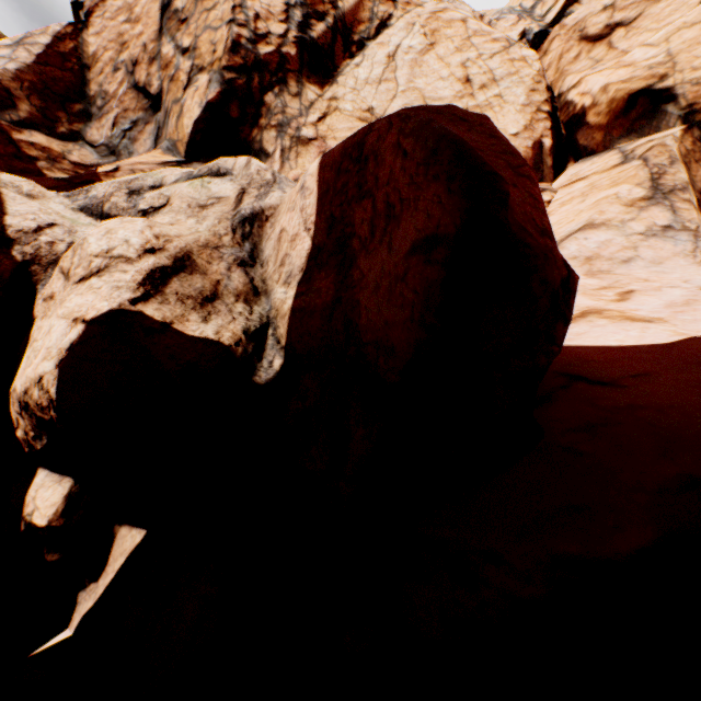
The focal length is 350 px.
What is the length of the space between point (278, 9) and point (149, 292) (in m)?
17.7

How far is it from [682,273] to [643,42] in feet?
44.8

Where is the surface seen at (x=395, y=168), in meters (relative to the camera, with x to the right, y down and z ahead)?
(0.43, -1.72, 3.31)

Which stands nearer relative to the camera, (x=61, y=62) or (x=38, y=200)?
(x=38, y=200)

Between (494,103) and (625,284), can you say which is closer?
(625,284)

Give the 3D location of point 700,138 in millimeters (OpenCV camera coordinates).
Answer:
(10749, -6510, 10766)

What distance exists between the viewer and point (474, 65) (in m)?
15.7

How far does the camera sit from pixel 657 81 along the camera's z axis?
11.9 m

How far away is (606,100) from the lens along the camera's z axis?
42.4 ft

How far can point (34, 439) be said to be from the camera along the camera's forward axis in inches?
174

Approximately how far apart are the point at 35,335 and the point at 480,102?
1748cm

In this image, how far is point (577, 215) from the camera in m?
9.80

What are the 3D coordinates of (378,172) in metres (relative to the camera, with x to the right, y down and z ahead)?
(0.29, -1.88, 3.70)

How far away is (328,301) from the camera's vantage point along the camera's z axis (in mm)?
4020

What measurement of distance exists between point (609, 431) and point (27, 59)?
2556 cm

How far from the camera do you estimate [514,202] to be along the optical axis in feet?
8.72

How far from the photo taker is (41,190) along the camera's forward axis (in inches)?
319

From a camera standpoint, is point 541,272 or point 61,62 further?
point 61,62

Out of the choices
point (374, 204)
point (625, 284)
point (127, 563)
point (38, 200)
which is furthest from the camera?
point (38, 200)

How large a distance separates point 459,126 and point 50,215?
27.7ft

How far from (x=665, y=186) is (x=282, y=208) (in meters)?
10.5

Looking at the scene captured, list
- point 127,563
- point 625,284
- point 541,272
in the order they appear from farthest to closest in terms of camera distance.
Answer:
point 625,284, point 127,563, point 541,272

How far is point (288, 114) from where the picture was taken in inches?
568
